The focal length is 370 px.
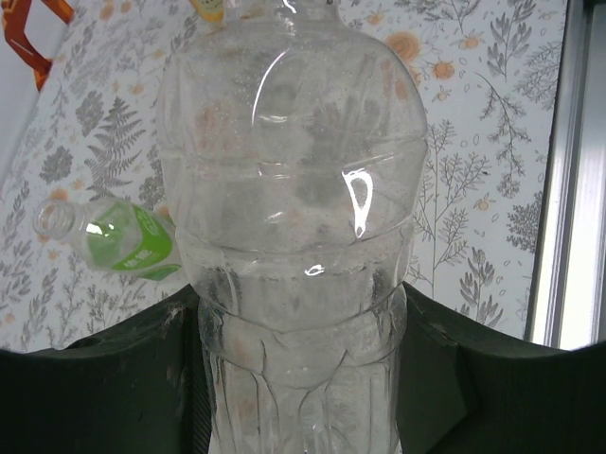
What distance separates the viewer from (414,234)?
1.114 ft

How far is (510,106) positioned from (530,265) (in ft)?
0.49

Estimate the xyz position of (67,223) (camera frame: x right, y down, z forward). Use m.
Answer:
(-0.176, -0.003, 0.280)

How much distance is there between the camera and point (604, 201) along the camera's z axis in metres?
0.30

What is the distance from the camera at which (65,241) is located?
285 mm

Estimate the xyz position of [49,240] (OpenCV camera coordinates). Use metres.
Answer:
(-0.338, 0.018, 0.497)

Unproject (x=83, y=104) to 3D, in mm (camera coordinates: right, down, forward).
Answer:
(-320, -183, 546)

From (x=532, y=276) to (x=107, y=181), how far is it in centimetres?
49.3

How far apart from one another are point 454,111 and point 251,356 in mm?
348

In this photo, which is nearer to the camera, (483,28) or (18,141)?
(483,28)

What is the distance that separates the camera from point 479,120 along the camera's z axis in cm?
34.6

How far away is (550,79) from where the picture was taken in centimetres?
33.4

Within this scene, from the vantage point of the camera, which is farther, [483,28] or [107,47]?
[107,47]

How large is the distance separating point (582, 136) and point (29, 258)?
650 mm

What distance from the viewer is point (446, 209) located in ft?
1.10

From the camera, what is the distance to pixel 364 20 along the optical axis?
0.42 m

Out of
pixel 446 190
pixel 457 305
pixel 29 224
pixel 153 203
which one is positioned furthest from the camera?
pixel 29 224

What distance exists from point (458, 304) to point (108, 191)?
0.44 m

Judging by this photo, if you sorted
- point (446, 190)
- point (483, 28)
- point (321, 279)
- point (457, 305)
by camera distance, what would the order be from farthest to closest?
point (483, 28)
point (446, 190)
point (457, 305)
point (321, 279)

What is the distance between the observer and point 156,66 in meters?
0.51

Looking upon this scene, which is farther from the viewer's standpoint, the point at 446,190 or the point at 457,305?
the point at 446,190

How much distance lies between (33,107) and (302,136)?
27.26 inches

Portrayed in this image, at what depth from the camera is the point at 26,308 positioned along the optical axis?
0.48 m
